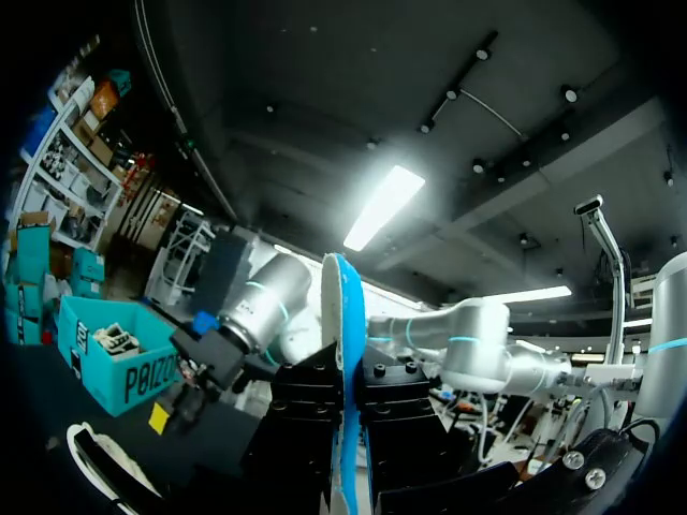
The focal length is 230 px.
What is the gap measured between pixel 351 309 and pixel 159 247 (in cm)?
486.0

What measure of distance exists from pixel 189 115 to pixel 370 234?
128.25 inches

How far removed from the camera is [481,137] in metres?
1.745

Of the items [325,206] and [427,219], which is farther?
[325,206]

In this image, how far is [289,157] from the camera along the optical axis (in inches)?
121.25

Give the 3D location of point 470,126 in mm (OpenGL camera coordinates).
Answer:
(1178, 1346, -1683)

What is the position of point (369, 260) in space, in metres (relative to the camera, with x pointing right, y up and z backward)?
(0.488, 0.095, -5.533)

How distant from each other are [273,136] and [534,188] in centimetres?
333.9

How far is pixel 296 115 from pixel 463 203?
7.984ft

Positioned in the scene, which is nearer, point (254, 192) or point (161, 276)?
point (161, 276)

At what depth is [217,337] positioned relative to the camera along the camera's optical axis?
27.1 centimetres

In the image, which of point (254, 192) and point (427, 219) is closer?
point (427, 219)

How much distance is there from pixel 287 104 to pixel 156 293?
3.933 meters

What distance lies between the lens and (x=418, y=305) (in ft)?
18.561

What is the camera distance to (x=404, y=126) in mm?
2040

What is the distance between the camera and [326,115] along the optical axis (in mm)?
2221

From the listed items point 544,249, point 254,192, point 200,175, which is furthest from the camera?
point 254,192

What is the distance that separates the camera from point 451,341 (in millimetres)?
406

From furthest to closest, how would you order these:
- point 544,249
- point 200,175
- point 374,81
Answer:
point 200,175
point 544,249
point 374,81

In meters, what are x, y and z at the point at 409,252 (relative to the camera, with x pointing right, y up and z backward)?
(1.137, 0.217, -4.232)

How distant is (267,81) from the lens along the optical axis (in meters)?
1.852

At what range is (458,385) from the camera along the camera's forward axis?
1.134 ft

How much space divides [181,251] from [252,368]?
3657 millimetres
